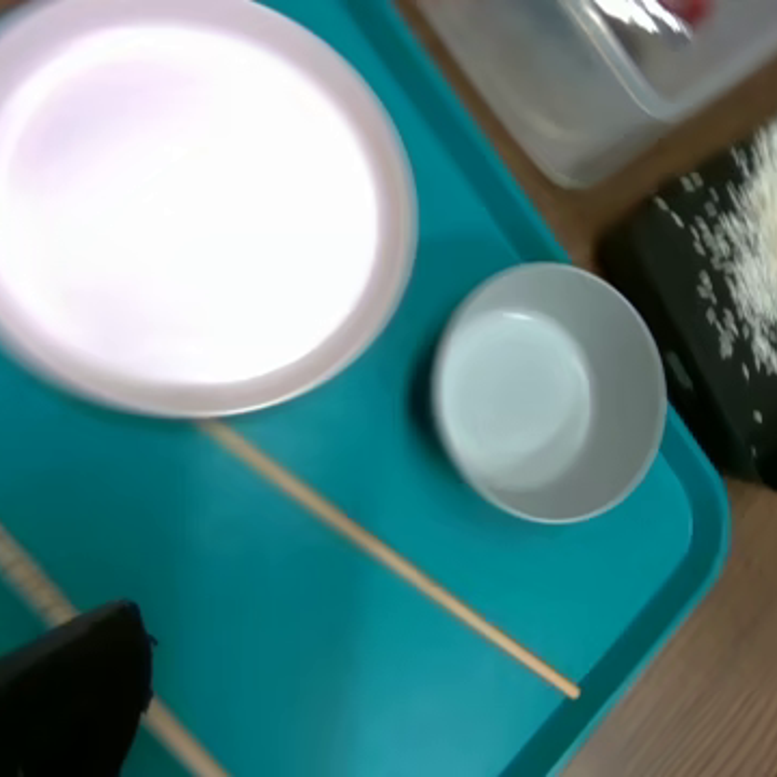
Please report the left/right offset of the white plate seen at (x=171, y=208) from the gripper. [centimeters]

left 13.8

